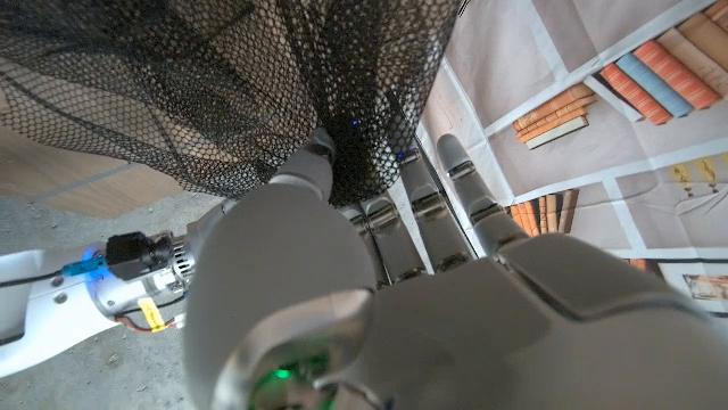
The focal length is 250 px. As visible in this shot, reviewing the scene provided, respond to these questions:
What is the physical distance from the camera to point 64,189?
0.376 metres

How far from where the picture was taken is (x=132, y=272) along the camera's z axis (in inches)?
7.91

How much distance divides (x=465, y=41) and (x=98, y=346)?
3.142 ft

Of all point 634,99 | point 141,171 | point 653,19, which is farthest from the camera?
point 141,171

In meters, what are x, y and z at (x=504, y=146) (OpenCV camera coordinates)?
(0.314, -0.129, 0.545)

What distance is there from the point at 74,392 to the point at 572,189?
1.044m

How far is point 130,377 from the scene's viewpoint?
1.796 feet

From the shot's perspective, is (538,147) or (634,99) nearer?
(634,99)

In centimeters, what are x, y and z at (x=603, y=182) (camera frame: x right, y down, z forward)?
(41.5, -4.4, 42.9)

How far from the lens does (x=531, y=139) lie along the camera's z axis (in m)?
0.494

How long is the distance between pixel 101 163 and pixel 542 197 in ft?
2.531

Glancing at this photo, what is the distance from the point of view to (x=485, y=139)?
57.6 cm

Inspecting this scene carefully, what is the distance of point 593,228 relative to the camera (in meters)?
0.475

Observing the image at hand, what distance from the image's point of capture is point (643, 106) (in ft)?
1.155

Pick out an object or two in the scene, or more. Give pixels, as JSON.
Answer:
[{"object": "mesh", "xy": [206, 80]}]

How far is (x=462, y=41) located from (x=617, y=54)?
252 millimetres

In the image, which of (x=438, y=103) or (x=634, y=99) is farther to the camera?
(x=438, y=103)

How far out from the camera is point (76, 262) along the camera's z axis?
0.206 metres
